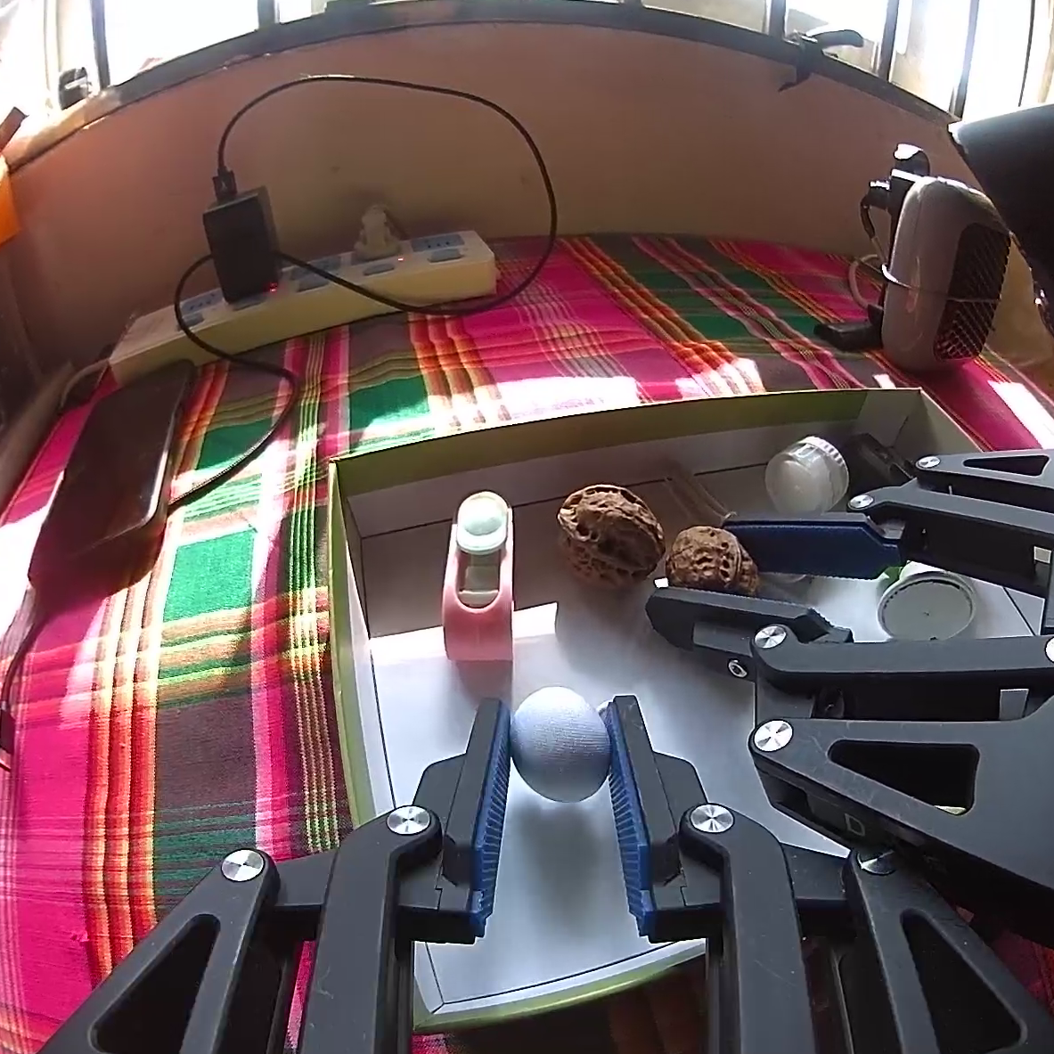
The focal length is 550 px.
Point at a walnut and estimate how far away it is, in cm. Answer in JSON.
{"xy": [611, 537], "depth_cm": 15.1}
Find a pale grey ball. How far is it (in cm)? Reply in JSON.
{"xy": [557, 734], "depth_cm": 11.0}
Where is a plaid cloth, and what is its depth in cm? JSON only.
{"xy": [171, 706], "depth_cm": 13.8}
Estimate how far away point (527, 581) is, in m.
0.168
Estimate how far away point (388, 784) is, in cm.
12.5
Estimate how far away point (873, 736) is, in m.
0.076
